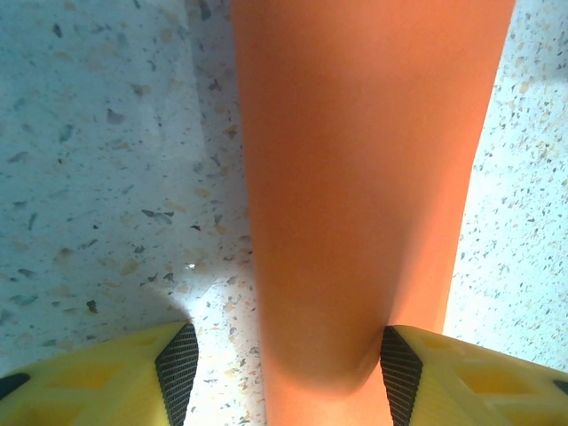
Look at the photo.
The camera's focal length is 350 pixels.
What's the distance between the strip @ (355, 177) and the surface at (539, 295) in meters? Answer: Approximately 0.164 m
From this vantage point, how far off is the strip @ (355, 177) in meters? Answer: Approximately 0.082 m
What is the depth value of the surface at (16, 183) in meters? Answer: Approximately 0.064 m
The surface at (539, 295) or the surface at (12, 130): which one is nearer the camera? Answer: The surface at (12, 130)
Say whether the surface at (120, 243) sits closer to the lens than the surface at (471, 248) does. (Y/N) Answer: Y
